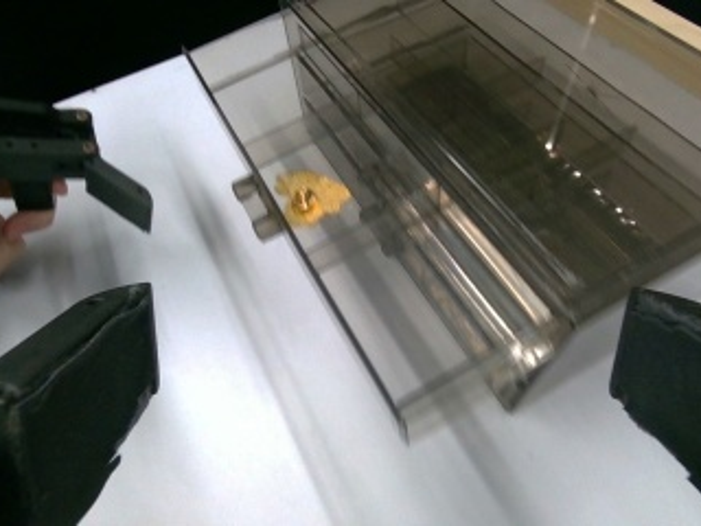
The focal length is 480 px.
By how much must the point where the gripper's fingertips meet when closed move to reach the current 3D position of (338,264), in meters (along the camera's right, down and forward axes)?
(-0.013, -0.006, 0.180)

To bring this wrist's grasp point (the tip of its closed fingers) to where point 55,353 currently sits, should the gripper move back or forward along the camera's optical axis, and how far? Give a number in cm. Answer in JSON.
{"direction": "back", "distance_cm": 5.2}

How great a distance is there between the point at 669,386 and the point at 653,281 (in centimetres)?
9.6

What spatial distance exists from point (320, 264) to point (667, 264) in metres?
0.18

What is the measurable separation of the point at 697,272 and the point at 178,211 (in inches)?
11.59

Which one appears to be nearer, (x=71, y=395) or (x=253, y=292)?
(x=71, y=395)

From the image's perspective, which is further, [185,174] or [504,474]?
[185,174]

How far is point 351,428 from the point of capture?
0.24 m

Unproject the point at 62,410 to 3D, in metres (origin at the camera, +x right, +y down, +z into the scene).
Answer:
(-0.037, 0.019, 0.060)

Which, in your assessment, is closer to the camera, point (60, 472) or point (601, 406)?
point (60, 472)

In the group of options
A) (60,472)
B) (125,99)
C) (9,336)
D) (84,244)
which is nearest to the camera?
(60,472)

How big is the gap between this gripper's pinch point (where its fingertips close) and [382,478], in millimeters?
149

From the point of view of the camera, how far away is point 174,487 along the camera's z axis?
23.3cm

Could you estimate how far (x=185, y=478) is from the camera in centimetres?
23.5

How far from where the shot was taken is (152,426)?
250mm

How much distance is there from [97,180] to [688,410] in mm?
253

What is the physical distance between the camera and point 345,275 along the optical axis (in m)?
0.29

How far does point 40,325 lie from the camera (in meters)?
0.29

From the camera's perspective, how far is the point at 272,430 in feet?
0.80

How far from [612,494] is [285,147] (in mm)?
220

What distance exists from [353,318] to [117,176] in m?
0.15

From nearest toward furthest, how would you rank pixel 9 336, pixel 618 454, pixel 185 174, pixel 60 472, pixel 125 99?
pixel 60 472, pixel 618 454, pixel 9 336, pixel 185 174, pixel 125 99

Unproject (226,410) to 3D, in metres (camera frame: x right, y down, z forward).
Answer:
(-0.066, 0.079, 0.251)

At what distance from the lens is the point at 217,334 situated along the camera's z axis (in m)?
0.28

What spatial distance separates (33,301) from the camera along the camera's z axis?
11.74 inches

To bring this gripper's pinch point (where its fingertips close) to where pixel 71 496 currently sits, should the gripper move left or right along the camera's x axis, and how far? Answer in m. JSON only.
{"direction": "left", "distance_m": 0.042}

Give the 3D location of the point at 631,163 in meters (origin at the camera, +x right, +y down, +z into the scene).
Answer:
(0.145, -0.052, 0.249)
